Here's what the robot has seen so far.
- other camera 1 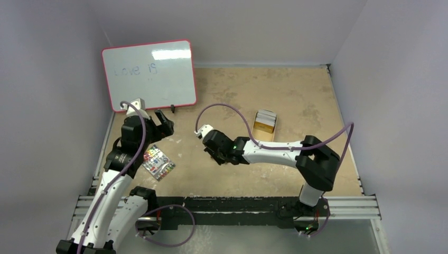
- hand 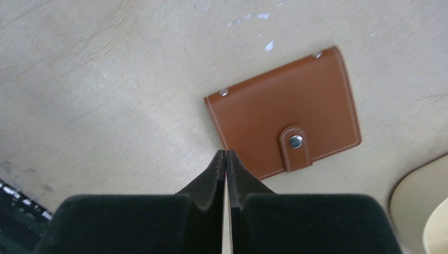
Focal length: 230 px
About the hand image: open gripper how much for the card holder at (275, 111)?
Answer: around 10.4 cm
